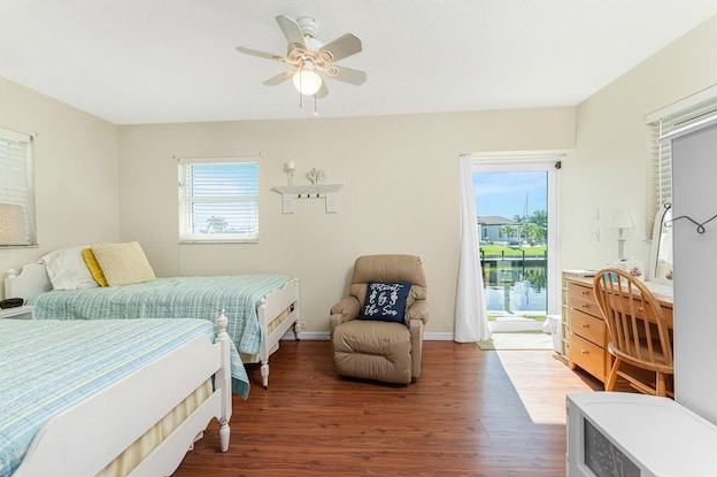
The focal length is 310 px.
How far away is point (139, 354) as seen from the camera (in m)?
1.27

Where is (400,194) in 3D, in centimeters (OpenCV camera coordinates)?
(48, -50, 350)

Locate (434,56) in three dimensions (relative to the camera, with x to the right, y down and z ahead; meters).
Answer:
(0.58, -1.37, 2.32)

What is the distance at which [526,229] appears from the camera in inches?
145

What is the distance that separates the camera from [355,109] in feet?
10.9

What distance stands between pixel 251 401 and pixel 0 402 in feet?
5.18

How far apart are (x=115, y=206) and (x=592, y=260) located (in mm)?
5276

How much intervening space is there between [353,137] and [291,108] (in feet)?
2.41

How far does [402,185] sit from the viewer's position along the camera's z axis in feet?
11.5

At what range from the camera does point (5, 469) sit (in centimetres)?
77

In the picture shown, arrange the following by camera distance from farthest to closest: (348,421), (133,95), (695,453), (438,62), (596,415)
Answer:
(133,95) → (438,62) → (348,421) → (596,415) → (695,453)

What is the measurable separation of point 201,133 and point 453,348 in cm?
374

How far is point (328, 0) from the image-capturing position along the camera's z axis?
175 centimetres

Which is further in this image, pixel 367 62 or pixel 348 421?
pixel 367 62

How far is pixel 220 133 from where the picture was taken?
363 cm

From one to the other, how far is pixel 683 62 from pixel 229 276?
4203mm

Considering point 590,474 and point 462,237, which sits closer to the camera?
point 590,474

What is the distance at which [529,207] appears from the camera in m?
3.65

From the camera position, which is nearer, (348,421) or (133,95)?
(348,421)

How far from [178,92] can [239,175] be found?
1.04 meters

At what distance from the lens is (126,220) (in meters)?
3.72

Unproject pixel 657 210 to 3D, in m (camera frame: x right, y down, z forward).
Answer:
(2.34, -0.21, 2.39)

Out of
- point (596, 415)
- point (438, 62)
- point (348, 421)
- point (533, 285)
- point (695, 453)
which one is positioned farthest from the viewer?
point (533, 285)
